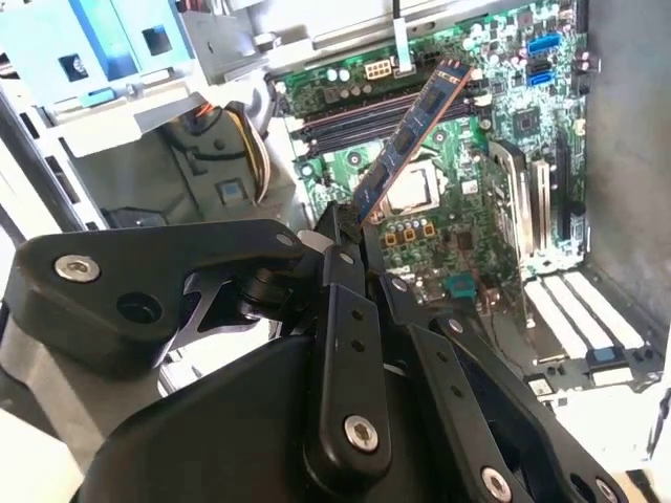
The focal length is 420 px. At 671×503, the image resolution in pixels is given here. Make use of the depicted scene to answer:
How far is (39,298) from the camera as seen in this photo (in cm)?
6.2

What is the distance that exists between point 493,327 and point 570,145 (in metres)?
0.171

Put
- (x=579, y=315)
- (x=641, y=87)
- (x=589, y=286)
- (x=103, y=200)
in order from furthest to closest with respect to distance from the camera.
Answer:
(x=589, y=286) > (x=579, y=315) > (x=641, y=87) > (x=103, y=200)

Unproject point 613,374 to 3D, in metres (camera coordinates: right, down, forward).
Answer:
(0.202, 0.090, 0.297)

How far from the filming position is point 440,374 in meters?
0.084

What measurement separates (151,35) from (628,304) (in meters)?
0.398

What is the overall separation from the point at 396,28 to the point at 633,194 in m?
0.216

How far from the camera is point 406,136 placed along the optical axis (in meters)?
0.151

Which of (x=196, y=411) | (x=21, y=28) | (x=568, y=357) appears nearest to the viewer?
(x=196, y=411)

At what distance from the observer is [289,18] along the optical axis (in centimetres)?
32.8

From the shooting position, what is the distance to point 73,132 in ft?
0.695

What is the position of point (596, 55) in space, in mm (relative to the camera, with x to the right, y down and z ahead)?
(197, -148, 310)

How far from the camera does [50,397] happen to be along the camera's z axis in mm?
65

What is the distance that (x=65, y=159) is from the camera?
0.710ft

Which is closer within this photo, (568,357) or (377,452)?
(377,452)

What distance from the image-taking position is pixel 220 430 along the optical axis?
0.199ft

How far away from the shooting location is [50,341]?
0.064 meters

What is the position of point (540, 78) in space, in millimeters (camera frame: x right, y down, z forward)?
(162, -136, 324)

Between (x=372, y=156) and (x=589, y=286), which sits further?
(x=589, y=286)

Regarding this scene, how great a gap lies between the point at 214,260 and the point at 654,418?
2.100 feet

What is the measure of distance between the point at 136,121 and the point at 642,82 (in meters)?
0.314

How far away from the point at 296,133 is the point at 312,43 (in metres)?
0.074
